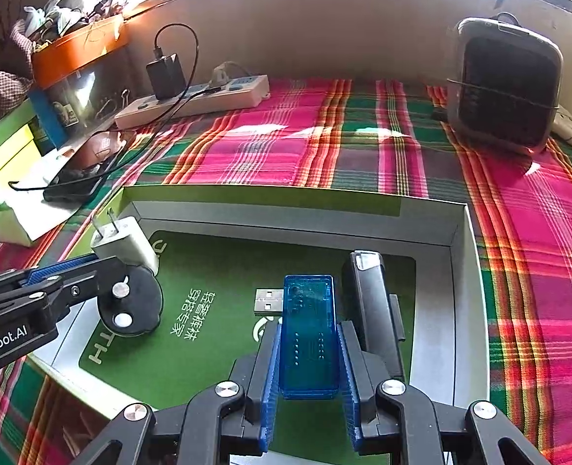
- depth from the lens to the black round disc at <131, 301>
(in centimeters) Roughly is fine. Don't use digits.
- Fifteen centimetres.
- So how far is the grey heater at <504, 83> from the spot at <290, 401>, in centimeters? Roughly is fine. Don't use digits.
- Thirty-one centimetres.
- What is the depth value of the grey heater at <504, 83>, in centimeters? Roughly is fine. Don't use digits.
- Twenty centimetres.
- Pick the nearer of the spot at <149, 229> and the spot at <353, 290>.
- The spot at <353, 290>.
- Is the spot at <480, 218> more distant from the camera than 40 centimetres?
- No.
